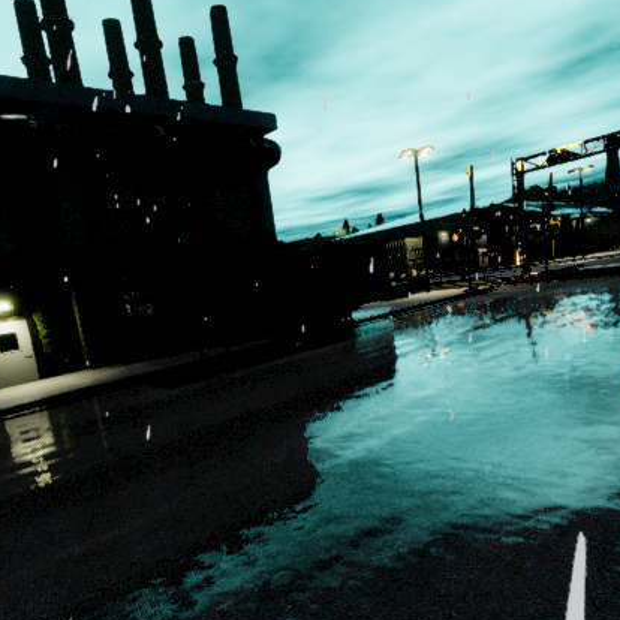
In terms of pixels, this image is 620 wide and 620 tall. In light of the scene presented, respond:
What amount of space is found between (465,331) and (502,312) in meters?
4.81

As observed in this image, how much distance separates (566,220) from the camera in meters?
81.4

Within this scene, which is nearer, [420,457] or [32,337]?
[420,457]

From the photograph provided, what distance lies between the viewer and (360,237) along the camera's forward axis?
8148 centimetres

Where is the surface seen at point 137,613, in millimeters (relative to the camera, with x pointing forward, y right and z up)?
(3781, -1497, -2629)

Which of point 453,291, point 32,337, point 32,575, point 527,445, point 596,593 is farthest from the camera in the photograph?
point 453,291

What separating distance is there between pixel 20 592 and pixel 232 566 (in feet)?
7.04

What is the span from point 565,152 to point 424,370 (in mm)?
31683

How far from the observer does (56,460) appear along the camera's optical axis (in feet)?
27.2

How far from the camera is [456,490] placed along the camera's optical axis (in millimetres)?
5431

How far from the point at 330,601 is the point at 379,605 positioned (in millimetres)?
403

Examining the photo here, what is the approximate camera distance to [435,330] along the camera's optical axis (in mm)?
18420

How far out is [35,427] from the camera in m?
11.1

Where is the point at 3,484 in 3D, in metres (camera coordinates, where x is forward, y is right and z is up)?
(7.35, -5.11, -2.91)

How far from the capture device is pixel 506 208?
66.7 metres

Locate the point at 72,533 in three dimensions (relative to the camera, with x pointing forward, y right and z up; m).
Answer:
(5.36, -2.89, -2.72)

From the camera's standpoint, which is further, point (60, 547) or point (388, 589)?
point (60, 547)

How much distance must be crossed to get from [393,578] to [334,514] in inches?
51.4

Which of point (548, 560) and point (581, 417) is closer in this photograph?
point (548, 560)

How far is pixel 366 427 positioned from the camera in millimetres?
8049

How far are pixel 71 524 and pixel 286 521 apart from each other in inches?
112

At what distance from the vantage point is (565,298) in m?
22.7

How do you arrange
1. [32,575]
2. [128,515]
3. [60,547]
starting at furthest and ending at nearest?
[128,515], [60,547], [32,575]
